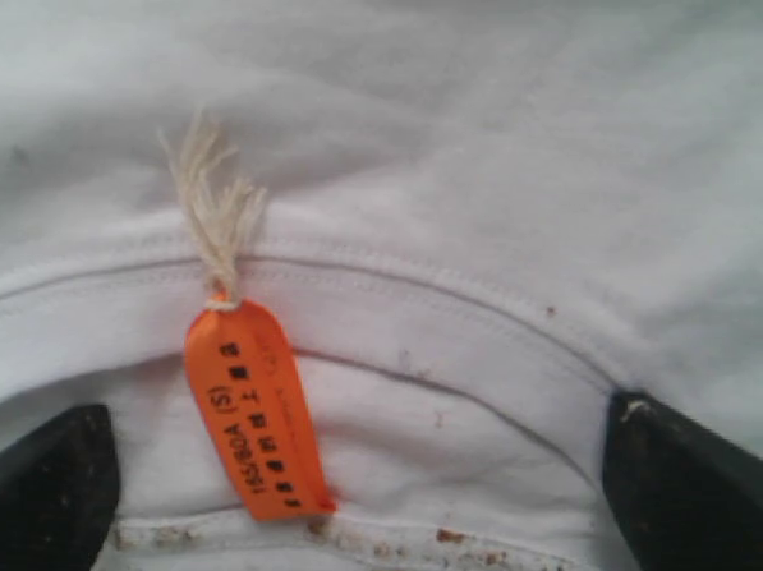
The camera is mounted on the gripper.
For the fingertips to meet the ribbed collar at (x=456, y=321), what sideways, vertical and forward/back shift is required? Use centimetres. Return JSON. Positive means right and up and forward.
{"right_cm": 1.7, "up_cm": 2.4, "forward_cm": 0.4}
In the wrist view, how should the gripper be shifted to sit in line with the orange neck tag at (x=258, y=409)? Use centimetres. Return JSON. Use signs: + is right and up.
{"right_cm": -1.8, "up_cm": 1.2}
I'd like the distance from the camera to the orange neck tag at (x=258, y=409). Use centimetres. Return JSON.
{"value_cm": 10.9}
